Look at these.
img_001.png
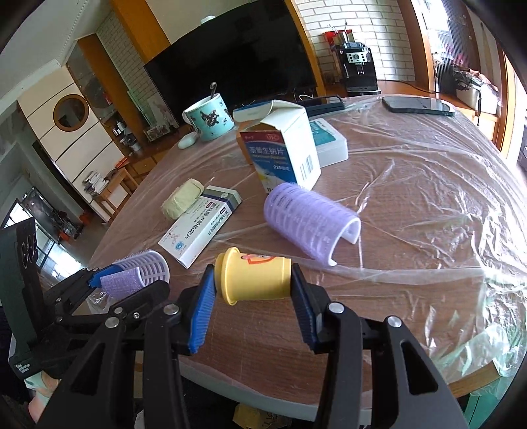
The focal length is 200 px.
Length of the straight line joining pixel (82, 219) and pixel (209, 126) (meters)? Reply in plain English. Roughly 3.937 m in a straight line.
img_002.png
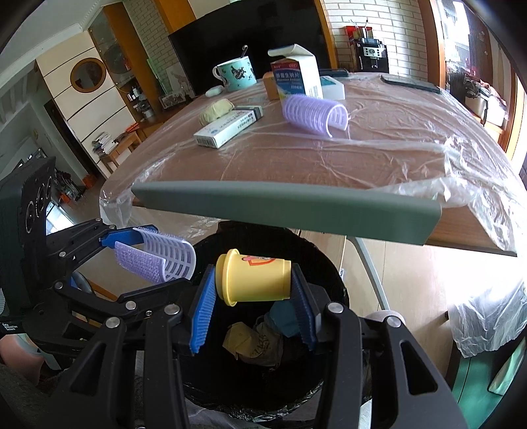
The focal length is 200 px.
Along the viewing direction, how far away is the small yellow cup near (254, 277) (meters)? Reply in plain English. The depth is 0.109 m.
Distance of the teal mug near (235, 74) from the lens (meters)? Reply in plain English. Looks like 0.389 m.
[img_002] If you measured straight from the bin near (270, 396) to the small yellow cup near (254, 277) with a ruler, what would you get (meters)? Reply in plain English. Close to 0.233 m.
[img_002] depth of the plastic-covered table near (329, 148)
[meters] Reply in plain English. 0.175 m, roughly.
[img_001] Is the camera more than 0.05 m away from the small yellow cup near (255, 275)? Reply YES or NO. YES
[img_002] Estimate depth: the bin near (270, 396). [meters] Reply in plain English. 0.204 m.
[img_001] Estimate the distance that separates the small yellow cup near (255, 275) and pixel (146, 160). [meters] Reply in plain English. About 2.227 m apart.
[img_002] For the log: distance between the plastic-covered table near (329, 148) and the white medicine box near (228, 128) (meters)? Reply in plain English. It comes to 0.129 m.
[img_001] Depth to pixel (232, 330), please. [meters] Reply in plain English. 0.133 m.
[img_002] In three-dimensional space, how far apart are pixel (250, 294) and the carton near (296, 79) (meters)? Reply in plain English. Straight line: 0.242 m.
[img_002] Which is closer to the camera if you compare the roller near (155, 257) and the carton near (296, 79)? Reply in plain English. The roller is nearer the lens.
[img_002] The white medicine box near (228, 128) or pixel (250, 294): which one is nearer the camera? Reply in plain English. pixel (250, 294)
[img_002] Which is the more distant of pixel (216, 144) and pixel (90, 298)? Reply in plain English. Pixel (216, 144), I'd say.
